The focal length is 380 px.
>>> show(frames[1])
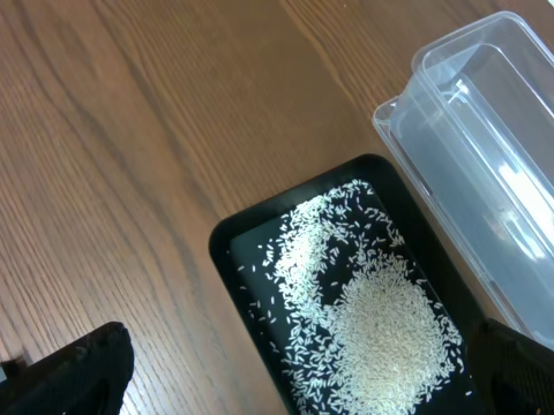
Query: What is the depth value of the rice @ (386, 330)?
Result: It's about 34.0 centimetres away.
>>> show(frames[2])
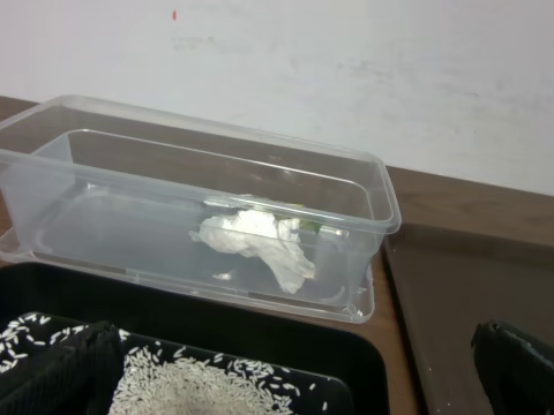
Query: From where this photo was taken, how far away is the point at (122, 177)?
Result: Roughly 26.9 centimetres.
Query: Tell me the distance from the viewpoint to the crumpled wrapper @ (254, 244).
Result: It's roughly 29.3 centimetres from the lens.
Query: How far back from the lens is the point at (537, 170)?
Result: The camera is 61.3 centimetres from the point at (537, 170).
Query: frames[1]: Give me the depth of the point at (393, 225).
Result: The depth is 36.9 centimetres.
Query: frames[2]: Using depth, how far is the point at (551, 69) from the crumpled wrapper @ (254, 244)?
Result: Looks like 54.0 centimetres.
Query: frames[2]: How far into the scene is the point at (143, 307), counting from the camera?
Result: 27.0 centimetres.
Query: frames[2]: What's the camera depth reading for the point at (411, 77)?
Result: 55.1 centimetres, roughly.
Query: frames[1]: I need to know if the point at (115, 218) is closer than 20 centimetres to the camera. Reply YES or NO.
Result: NO
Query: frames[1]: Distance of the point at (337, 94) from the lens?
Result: Maybe 40.9 centimetres.
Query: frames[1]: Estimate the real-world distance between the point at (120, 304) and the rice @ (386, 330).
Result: ~23.7 centimetres
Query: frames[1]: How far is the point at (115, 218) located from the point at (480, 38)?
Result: It comes to 38.1 centimetres.
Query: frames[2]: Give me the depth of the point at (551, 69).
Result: Estimated at 53.1 centimetres.
